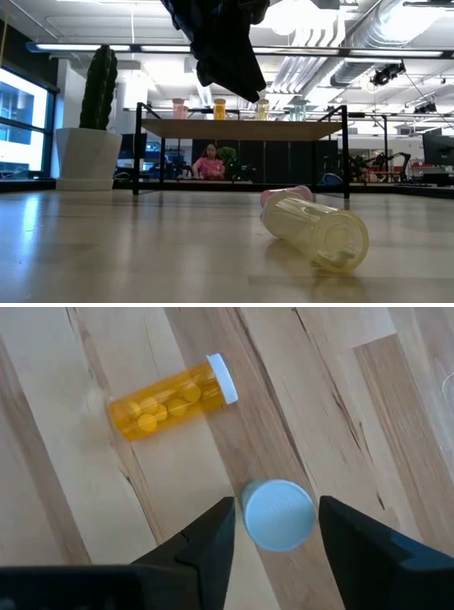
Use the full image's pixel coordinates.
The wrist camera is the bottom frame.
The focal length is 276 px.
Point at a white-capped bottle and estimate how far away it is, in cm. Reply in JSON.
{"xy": [275, 513], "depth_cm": 10.1}
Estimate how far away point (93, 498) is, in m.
0.15
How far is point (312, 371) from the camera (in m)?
0.17
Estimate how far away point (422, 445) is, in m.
0.17
